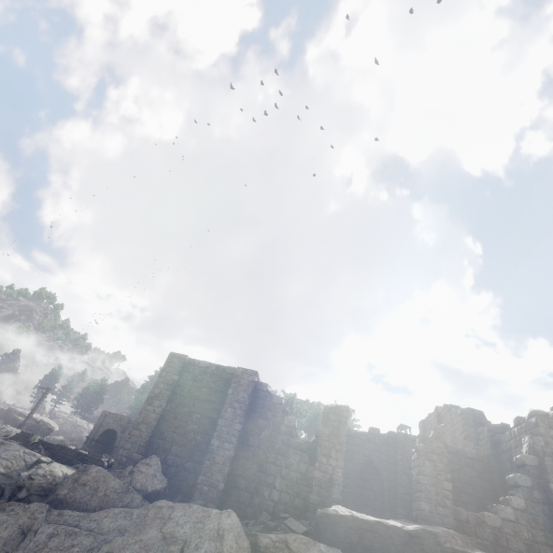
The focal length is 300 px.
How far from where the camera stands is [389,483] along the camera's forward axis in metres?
18.0

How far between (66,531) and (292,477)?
30.2 ft

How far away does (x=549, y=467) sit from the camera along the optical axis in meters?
13.7

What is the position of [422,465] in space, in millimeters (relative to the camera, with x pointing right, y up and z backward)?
(6770, -9002, -14060)

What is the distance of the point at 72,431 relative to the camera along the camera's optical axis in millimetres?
49179

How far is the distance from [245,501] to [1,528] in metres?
9.45

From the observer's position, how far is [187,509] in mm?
10426

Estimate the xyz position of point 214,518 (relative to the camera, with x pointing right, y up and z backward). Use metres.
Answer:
(-2.14, -8.36, -10.03)

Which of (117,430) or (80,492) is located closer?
(80,492)

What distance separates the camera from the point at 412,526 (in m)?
11.0

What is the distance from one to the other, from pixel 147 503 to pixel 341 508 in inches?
300

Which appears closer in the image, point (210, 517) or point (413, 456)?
point (210, 517)

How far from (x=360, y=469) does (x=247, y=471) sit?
809cm

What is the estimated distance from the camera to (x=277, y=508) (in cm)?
1369

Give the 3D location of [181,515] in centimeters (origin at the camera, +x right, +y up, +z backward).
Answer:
(-333, -844, -1025)

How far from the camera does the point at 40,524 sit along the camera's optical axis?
10839mm

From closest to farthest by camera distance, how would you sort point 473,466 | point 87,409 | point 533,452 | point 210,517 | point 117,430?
point 210,517, point 533,452, point 473,466, point 117,430, point 87,409

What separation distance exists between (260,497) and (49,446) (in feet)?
51.6

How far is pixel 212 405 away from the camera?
1685 centimetres

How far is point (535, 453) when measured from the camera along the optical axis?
47.0 feet

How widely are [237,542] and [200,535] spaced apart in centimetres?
129

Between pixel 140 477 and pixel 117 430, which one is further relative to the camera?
pixel 117 430

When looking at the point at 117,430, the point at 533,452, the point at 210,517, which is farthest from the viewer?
the point at 117,430
